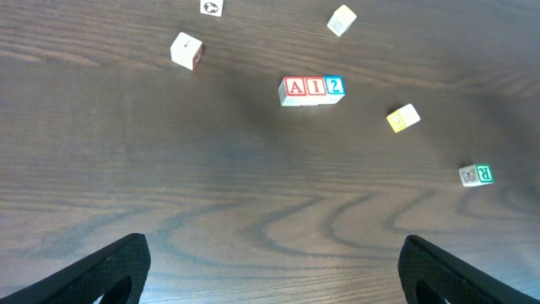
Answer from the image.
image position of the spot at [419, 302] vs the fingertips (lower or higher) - Lower
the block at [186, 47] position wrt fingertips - Left by 109 millimetres, up by 38 millimetres, forward by 302 millimetres
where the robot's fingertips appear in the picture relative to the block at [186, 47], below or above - Below
